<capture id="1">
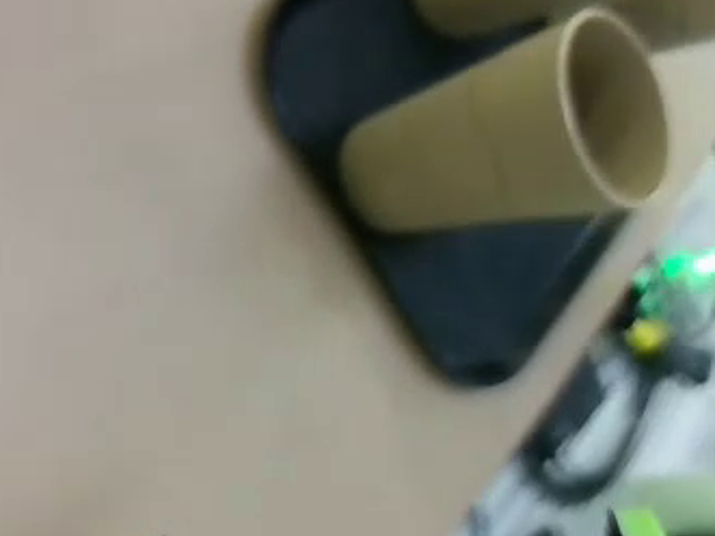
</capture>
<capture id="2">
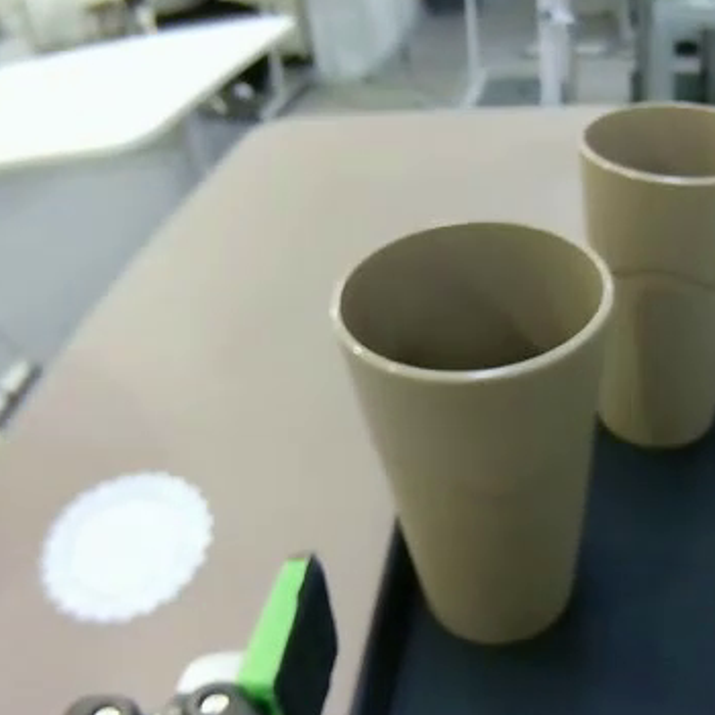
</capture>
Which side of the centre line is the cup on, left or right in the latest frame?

Right.

